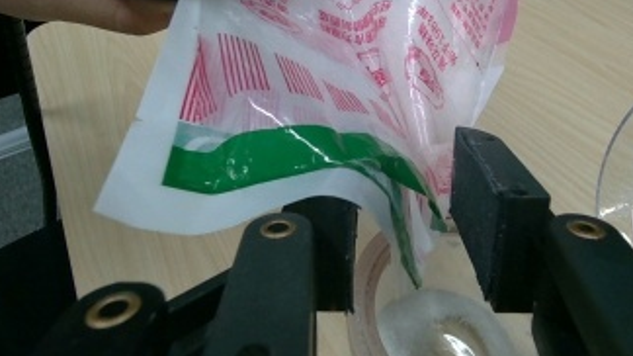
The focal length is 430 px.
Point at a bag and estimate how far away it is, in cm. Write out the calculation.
Pixel: (366, 47)
Endpoints: (181, 0), (480, 114)
Size in pixels = √((480 - 181)² + (114 - 0)²) = 320 px
Real size ≈ 10.1 cm
Distance = focal length × real size / size in pixels = 430 × 10.1 / 320 = 13.6 cm
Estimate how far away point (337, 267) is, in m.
0.078
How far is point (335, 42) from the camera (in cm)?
14.0
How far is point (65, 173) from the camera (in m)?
0.305
